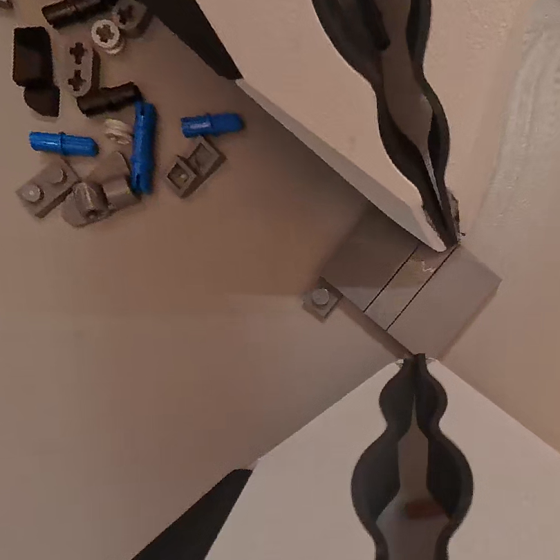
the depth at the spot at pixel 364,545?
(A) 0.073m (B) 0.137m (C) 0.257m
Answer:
A
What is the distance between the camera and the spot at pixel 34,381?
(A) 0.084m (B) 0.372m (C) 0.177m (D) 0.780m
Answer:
C
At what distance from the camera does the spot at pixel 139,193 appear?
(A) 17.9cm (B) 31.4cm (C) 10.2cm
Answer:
A
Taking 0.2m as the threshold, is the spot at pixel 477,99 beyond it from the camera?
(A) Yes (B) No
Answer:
B
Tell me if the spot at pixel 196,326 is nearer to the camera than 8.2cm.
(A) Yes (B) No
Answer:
B
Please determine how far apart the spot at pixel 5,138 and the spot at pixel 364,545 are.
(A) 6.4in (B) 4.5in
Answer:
A
